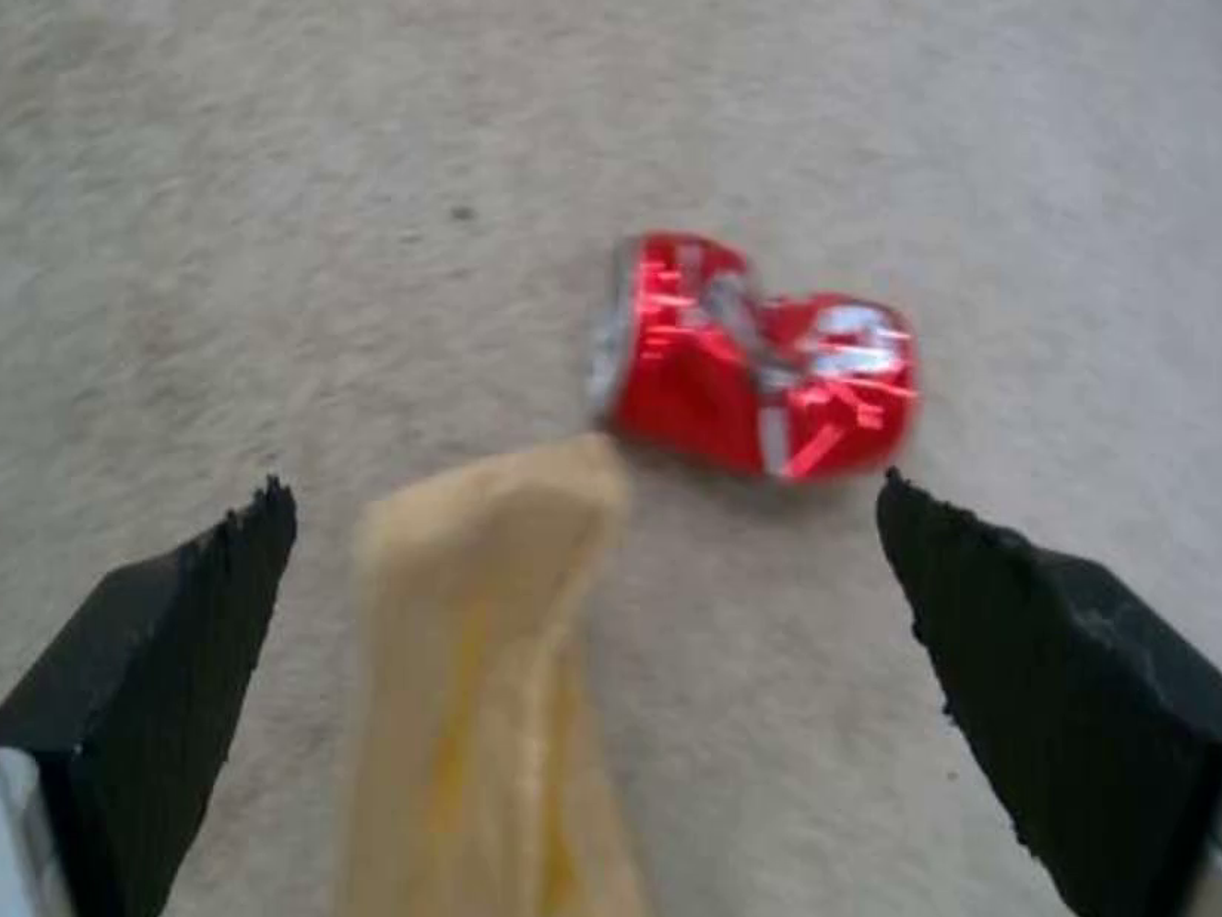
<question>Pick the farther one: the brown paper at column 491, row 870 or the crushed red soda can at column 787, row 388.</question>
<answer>the crushed red soda can</answer>
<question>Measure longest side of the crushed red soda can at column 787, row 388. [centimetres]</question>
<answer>Around 12.5cm, longest side.</answer>
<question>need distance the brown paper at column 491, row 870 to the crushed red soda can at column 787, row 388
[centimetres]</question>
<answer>Close to 16.8cm.</answer>
